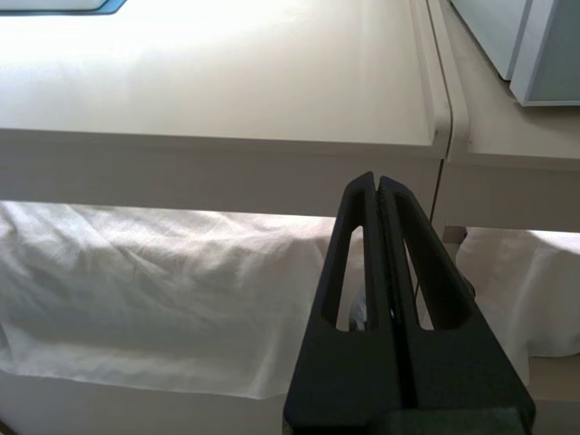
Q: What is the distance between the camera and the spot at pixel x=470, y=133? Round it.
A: about 0.43 m
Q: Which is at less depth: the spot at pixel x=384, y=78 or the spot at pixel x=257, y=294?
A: the spot at pixel x=384, y=78
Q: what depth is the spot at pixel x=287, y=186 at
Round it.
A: about 0.47 m
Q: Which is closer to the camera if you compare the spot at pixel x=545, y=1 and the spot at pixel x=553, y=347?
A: the spot at pixel x=545, y=1
